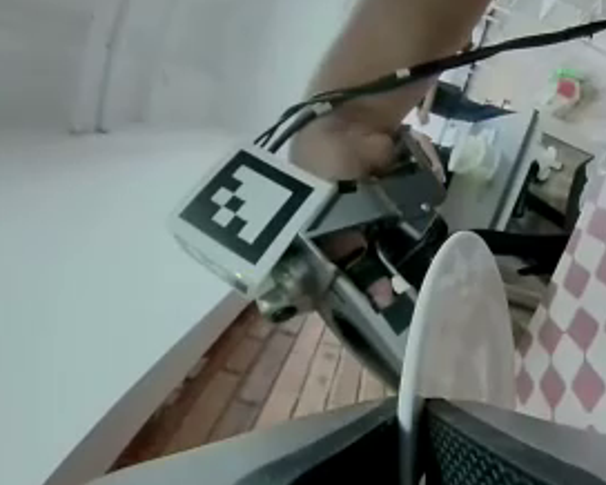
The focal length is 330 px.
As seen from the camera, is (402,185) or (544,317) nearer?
(402,185)

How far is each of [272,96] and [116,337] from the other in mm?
3031

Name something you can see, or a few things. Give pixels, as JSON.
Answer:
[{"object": "plate", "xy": [453, 319]}]

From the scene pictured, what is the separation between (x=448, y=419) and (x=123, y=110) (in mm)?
2811

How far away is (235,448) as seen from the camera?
0.084 meters

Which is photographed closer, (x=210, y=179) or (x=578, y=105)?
(x=210, y=179)

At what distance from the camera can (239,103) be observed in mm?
3196

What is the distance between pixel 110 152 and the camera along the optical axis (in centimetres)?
151.8

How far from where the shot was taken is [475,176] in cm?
136.9

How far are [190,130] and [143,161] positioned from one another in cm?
128.9

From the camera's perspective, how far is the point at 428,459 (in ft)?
0.302

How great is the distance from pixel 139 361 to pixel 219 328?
240 mm

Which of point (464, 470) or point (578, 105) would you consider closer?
point (464, 470)

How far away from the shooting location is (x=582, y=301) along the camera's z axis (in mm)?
495

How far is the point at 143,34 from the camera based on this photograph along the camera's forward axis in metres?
2.170

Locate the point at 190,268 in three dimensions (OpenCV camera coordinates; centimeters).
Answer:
(-24.6, 5.5, 76.1)

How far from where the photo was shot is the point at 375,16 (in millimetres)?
194

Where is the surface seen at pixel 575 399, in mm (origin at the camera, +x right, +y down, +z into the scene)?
(458, 292, 434)
